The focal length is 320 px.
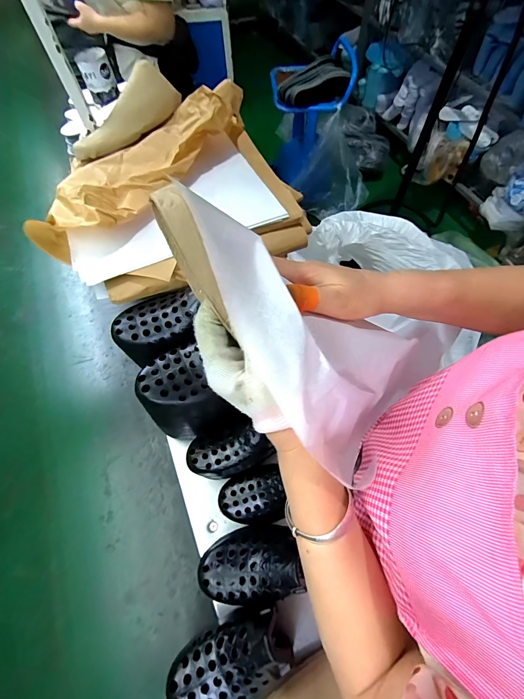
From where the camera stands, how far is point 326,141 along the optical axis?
4.490ft

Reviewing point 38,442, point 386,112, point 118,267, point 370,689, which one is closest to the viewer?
point 370,689

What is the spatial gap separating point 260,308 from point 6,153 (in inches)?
58.84

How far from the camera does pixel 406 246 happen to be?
921mm

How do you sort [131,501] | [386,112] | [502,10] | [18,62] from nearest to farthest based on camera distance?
[131,501]
[18,62]
[502,10]
[386,112]

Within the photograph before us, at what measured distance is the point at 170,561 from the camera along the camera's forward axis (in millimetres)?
525

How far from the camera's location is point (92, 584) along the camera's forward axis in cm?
52.0

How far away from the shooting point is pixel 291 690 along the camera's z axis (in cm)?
41.0

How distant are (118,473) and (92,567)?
148mm

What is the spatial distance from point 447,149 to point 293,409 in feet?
6.29

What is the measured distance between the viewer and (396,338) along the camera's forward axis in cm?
30.4

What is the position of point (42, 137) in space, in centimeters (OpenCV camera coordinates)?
(-83.2, -80.2, 120.1)

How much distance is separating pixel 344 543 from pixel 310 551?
0.03m

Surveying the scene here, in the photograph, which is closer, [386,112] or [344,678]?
[344,678]

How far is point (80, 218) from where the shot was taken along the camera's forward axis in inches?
18.33

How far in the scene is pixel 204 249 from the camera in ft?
0.69

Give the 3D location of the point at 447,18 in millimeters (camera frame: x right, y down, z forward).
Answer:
(810, -1442, 1383)

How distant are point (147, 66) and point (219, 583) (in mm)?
818

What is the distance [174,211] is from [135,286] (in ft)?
0.99

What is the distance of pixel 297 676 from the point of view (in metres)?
0.42

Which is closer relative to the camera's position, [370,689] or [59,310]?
[370,689]

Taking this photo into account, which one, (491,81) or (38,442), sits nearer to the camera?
(38,442)

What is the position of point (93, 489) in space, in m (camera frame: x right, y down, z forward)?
(-0.314, 0.261, 0.592)
